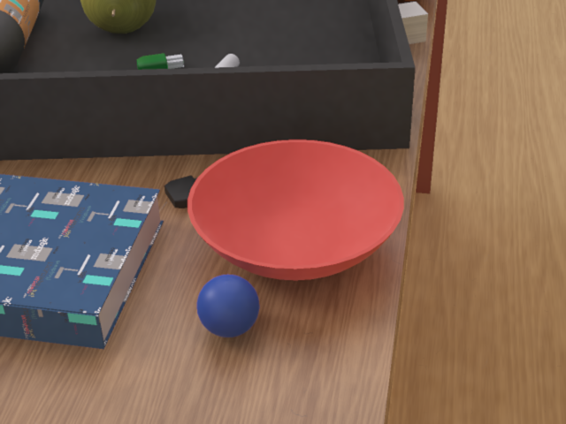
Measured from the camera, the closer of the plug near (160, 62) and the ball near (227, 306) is the ball.
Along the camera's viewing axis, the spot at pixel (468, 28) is 233.5 cm out.
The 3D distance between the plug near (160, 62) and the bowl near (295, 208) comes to 24.2 cm.
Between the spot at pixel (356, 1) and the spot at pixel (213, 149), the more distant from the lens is the spot at pixel (356, 1).
